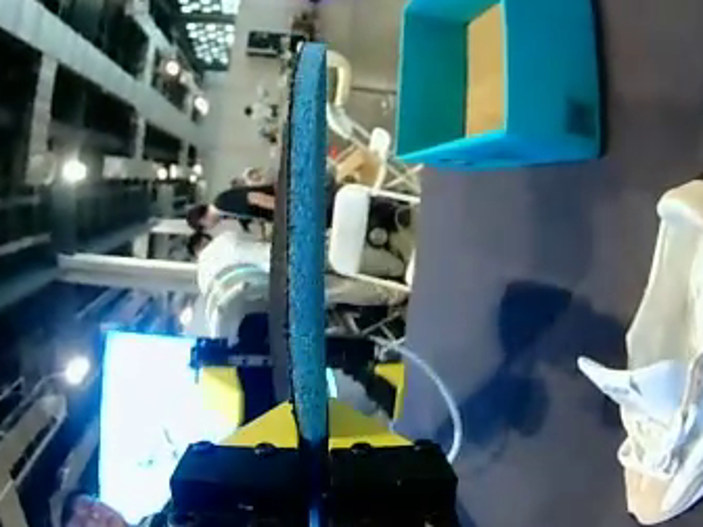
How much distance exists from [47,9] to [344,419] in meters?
7.332

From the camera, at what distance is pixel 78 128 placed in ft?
20.112

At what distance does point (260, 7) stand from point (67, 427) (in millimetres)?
7677

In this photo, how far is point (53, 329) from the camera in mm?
6031

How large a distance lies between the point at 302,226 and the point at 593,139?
47.3 cm

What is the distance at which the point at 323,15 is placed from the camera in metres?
6.303

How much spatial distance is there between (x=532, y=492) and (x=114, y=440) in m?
1.881

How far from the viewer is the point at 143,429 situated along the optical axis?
1.775m

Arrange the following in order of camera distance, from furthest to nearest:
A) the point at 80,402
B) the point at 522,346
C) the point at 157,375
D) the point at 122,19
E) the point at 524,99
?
the point at 122,19 → the point at 80,402 → the point at 157,375 → the point at 522,346 → the point at 524,99

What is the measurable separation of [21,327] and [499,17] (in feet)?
23.151

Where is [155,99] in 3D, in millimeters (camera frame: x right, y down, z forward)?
(-3450, -2906, 6883)

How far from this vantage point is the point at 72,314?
6440mm

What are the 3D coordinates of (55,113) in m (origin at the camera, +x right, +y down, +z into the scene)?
(-4.652, -2.329, 5.522)

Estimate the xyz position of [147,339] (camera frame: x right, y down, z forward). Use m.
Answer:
(-0.958, 0.374, 1.909)

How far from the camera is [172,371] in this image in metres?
1.898

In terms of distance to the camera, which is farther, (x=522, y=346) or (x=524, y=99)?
(x=522, y=346)

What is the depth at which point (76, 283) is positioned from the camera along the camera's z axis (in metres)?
6.477

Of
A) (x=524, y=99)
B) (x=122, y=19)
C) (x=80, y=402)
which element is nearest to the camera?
(x=524, y=99)

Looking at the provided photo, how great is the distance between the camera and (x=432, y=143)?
77.0 centimetres

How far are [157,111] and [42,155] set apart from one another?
226.8 centimetres

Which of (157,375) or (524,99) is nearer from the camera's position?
(524,99)

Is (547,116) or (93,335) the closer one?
(547,116)

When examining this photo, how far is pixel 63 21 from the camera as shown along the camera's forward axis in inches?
198.99
